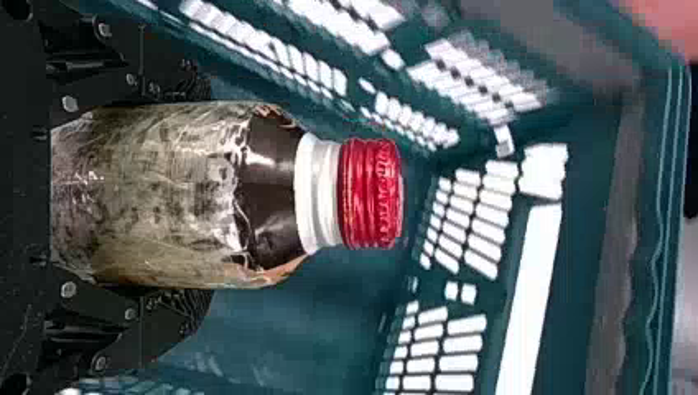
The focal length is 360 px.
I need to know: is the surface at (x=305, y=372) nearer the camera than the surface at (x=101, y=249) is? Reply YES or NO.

NO

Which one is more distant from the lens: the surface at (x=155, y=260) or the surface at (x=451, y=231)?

The surface at (x=451, y=231)

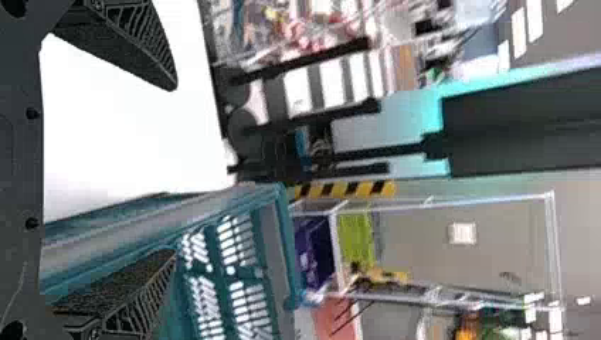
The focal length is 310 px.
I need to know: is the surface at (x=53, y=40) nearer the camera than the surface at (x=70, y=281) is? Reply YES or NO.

NO

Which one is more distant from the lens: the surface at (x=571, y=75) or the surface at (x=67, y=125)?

The surface at (x=571, y=75)

